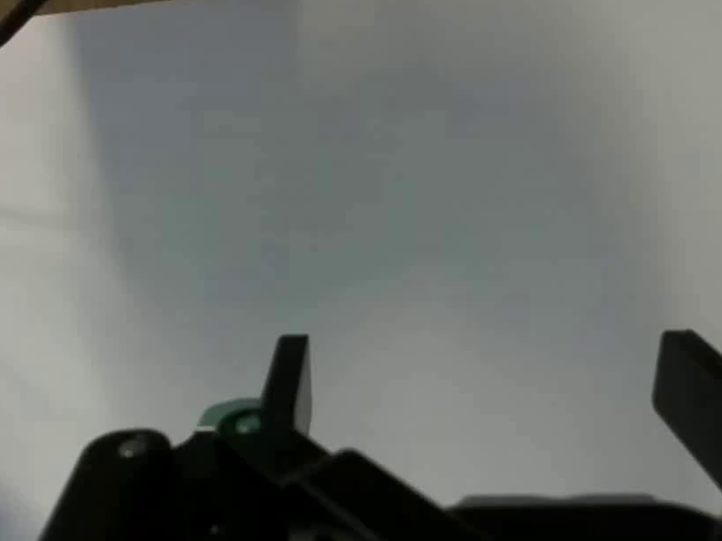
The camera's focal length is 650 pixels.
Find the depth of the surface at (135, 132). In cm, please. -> Roughly 31.8 cm
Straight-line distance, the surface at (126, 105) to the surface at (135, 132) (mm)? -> Roughly 13 mm
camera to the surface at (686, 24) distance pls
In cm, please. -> Roughly 35.2 cm
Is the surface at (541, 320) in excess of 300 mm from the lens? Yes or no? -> Yes
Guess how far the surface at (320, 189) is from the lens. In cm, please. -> Roughly 33.2 cm
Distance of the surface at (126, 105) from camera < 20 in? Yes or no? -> Yes
